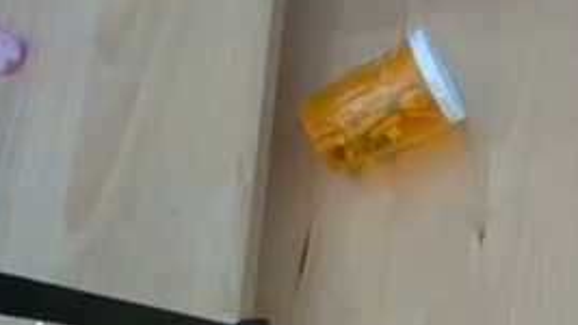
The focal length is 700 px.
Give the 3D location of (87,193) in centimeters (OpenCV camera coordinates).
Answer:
(-9.5, 1.6, 35.9)

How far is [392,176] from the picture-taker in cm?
34.2

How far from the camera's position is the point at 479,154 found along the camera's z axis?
327 mm

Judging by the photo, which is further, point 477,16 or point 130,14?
point 130,14

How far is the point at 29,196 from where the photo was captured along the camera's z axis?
375 mm

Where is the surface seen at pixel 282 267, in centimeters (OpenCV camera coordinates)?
(-0.2, 5.2, 34.9)

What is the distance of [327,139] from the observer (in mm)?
326

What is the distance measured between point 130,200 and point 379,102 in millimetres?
127

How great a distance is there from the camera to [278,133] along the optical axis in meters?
0.379

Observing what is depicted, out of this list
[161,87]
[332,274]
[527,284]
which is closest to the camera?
[527,284]

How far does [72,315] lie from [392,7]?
23.8cm

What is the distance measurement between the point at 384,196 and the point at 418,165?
0.022 meters

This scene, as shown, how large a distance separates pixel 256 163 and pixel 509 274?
0.125m

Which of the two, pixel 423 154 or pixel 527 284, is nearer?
pixel 527 284

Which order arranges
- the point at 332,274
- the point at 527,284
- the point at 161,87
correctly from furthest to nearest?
1. the point at 161,87
2. the point at 332,274
3. the point at 527,284

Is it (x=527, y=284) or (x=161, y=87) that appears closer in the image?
(x=527, y=284)

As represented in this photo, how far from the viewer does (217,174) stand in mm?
331

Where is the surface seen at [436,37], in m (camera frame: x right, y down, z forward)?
(0.076, -0.064, 0.360)

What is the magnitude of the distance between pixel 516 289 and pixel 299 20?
0.193m

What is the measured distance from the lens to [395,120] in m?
0.317

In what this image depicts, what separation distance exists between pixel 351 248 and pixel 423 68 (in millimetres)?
93

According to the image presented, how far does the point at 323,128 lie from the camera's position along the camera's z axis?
32.6 centimetres

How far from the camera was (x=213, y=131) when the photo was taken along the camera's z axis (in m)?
0.341
